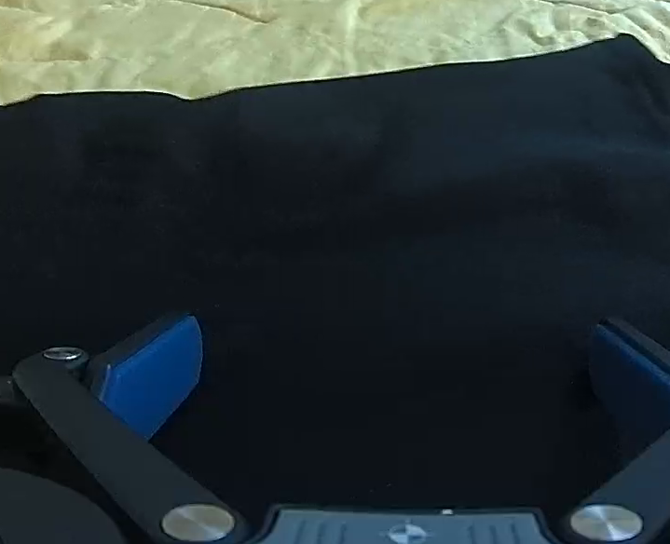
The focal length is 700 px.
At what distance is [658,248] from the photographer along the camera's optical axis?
0.181 metres

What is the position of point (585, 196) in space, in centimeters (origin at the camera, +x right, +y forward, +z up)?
(7.3, 19.3, 2.1)

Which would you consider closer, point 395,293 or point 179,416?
point 179,416

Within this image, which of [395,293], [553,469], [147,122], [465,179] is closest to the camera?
[553,469]

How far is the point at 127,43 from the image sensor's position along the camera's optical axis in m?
0.307

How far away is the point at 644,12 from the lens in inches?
11.31

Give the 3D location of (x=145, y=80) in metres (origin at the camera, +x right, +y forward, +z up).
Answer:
(-0.082, 0.283, 0.079)

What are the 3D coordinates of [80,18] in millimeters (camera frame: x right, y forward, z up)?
(-138, 334, 129)

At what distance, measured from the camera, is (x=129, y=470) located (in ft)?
0.252

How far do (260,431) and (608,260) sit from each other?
10.2 cm

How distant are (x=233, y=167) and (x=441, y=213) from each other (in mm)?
66

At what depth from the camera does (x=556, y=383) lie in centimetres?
15.6

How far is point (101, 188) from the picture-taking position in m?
0.210

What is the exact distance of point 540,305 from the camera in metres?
0.173

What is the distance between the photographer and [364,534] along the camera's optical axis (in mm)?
66

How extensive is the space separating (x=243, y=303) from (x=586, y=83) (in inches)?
5.46

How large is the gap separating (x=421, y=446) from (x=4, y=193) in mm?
155

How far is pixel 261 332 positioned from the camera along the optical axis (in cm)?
17.5

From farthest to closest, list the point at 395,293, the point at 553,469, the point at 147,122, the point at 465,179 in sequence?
the point at 147,122
the point at 465,179
the point at 395,293
the point at 553,469

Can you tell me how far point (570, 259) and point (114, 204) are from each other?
135 mm

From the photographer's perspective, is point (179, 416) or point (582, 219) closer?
point (179, 416)

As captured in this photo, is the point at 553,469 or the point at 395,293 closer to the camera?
the point at 553,469

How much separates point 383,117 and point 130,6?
0.635ft
